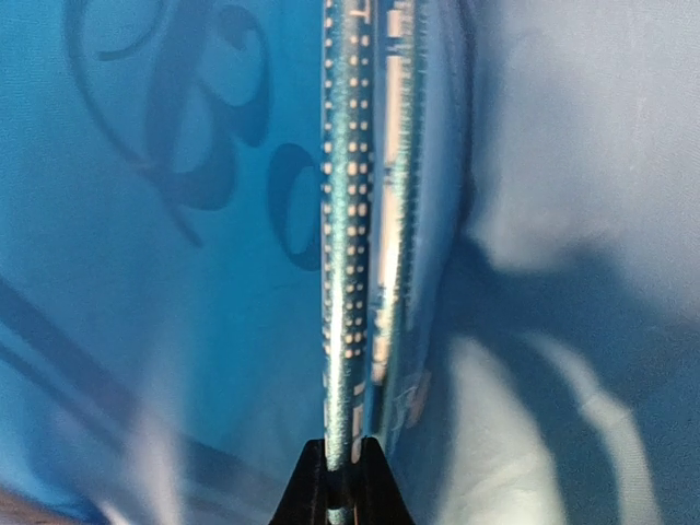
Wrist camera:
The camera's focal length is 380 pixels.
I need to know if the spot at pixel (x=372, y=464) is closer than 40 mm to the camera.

Nope.

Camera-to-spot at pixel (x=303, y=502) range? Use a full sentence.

In camera coordinates, the spot at pixel (x=303, y=502) has a depth of 63 mm.

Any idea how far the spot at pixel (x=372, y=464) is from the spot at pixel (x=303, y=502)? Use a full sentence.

The 3D distance between the spot at pixel (x=372, y=464) and the spot at pixel (x=303, y=502) comes to 19 mm.

